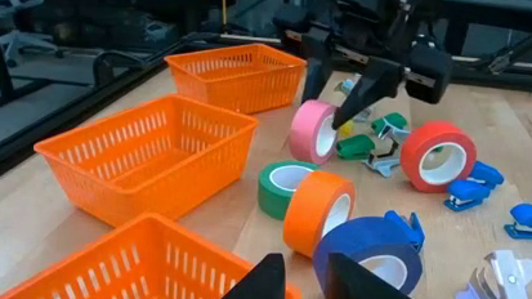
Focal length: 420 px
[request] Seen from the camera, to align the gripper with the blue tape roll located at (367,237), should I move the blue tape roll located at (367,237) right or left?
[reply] Left
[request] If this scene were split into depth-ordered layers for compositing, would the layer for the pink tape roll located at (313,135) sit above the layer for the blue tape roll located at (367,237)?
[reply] No
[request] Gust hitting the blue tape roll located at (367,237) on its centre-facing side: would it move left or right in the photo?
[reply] Right
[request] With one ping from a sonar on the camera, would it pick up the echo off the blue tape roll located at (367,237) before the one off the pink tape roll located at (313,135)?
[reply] Yes
